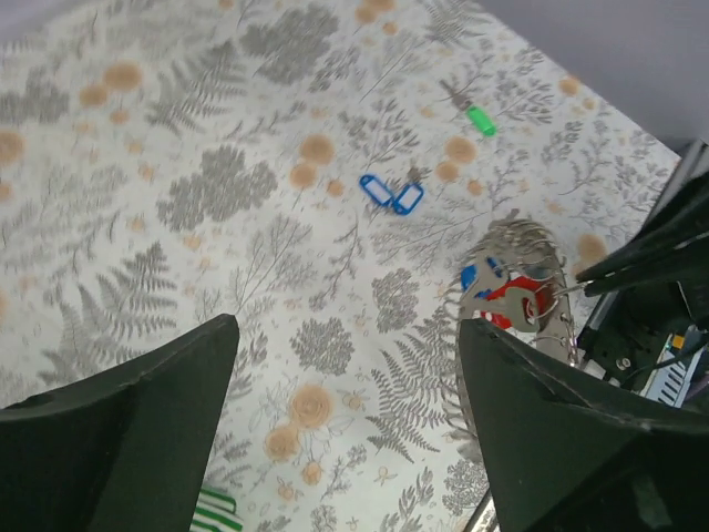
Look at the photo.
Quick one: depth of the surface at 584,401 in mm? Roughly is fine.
77 mm
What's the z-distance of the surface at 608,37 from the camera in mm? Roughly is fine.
612 mm
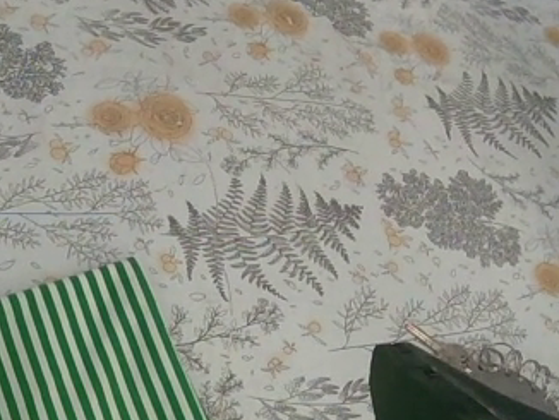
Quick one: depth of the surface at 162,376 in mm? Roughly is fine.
374 mm
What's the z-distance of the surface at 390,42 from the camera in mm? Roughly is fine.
645 mm
